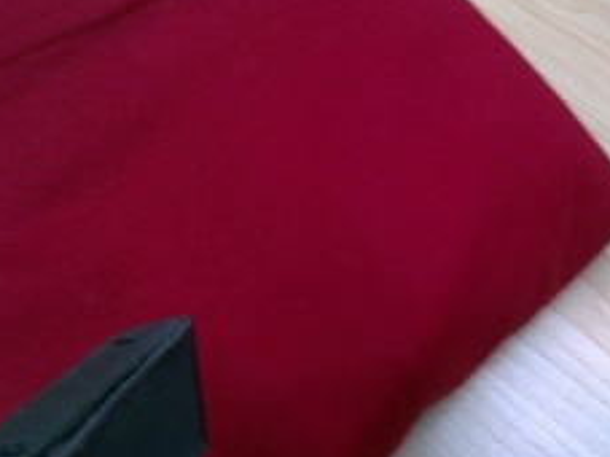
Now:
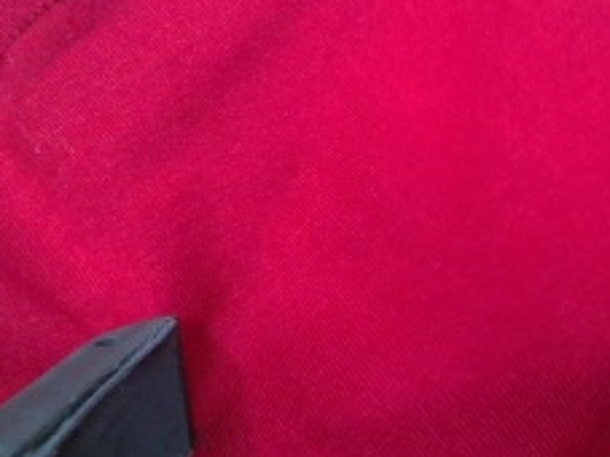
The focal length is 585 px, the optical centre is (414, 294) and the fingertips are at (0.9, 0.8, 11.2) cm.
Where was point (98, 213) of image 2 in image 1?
[13, 234]
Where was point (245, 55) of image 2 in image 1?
[149, 121]
